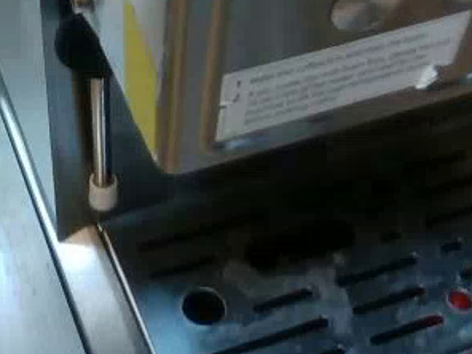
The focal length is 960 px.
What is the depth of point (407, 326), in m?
0.425
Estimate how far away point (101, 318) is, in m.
0.426
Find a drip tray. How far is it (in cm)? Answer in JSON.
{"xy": [292, 295], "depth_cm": 43.2}
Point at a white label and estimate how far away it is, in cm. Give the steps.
Position in the image: (267, 96)
Edge pixels: (221, 108), (458, 46)
Apparent span = sqrt((458 - 221)^2 + (108 - 46)^2) = 245 px
True span ≈ 6.8 cm
Depth = focal length * true span / apparent span = 960 * 6.8 / 245 = 26.6 cm
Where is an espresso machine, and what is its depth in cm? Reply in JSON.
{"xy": [313, 16], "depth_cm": 23.0}
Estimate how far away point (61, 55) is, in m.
0.362
